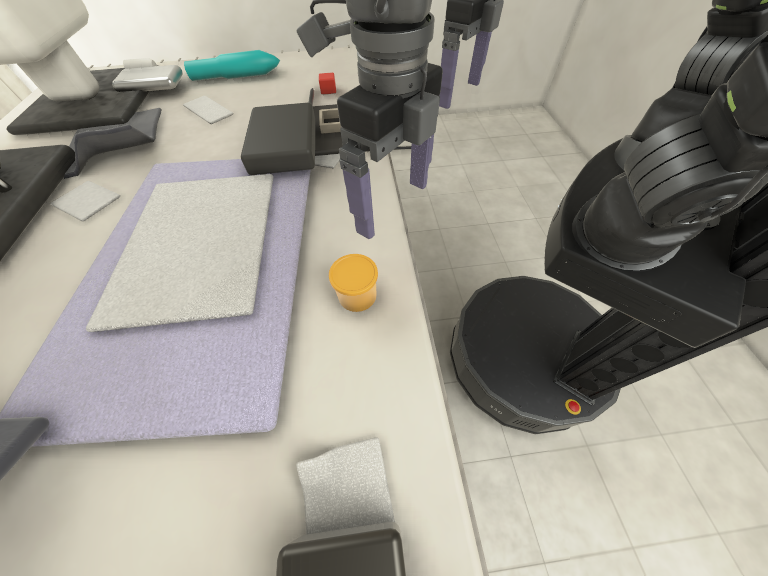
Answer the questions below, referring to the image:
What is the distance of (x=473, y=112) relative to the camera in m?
2.512

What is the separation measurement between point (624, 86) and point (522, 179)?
726 mm

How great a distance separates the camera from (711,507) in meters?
1.019

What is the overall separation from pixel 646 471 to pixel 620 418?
0.592 ft

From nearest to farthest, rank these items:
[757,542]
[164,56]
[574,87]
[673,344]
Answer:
[673,344]
[757,542]
[164,56]
[574,87]

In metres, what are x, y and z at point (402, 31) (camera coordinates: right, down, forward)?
(0.014, -0.196, 0.226)

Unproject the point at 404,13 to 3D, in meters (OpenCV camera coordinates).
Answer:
(0.015, -0.200, 0.215)

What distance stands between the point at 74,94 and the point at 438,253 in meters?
1.596

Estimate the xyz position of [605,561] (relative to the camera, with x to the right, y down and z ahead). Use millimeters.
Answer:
(712, 879, 951)

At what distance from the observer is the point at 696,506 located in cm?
102.1

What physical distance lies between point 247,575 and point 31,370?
50.4 cm

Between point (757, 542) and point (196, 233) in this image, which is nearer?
point (196, 233)

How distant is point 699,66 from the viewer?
0.540 m

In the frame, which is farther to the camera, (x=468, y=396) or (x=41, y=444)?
(x=468, y=396)

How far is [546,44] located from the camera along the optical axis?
217.6 centimetres

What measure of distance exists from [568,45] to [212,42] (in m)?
2.493

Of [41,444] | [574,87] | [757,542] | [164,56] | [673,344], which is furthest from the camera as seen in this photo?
[574,87]

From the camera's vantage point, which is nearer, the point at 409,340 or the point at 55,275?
the point at 409,340

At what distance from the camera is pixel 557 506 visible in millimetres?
1031

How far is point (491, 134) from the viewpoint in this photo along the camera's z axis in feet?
7.615

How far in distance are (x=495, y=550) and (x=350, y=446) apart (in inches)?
35.92

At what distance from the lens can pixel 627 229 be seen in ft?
1.438

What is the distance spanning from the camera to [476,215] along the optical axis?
1.831 metres
